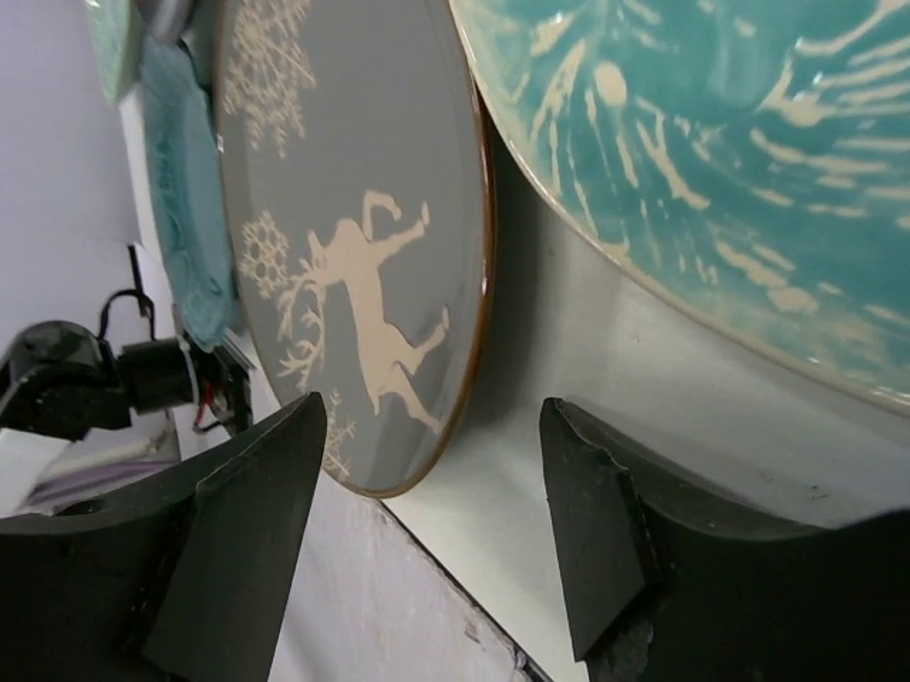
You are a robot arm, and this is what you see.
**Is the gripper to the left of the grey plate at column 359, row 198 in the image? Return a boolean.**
False

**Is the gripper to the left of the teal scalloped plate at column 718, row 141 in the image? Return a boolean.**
True

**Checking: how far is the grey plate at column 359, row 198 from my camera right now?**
0.206m.

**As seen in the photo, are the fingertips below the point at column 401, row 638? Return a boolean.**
False.

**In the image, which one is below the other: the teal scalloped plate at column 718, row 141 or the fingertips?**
The fingertips.

